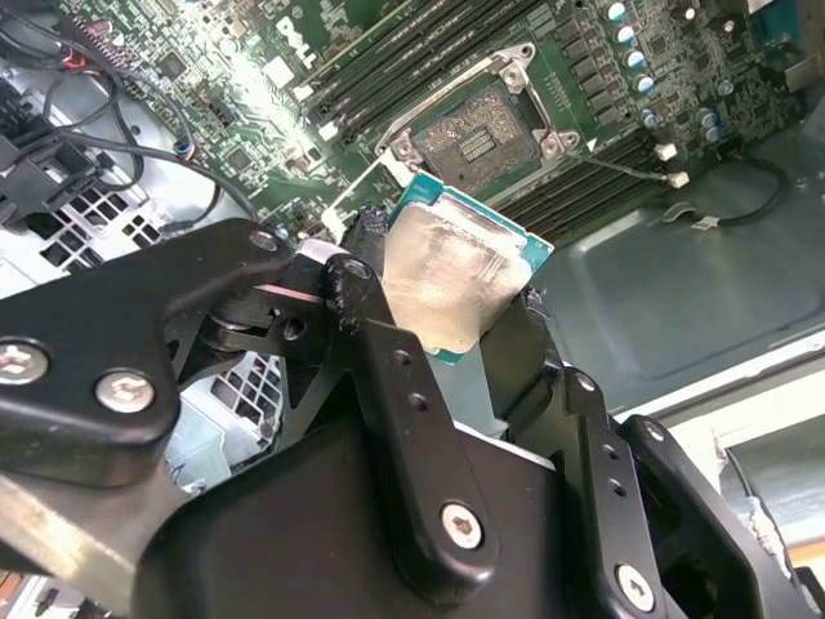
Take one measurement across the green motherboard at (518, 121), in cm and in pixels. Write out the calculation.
Actual size ≈ 34.2 cm
Edge pixels: (191, 121), (794, 121)
Size in the image = 794 - 191 = 603 px
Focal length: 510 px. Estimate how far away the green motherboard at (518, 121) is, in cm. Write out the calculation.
Depth = focal length × actual size / size in the image = 510 × 34.2 / 603 = 28.9 cm
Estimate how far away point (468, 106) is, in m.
0.281
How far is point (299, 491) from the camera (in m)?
0.064
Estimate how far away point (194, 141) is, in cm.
28.9
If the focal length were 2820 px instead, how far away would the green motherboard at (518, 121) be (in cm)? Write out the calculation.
Depth = focal length × actual size / size in the image = 2820 × 34.2 / 603 = 159.9 cm
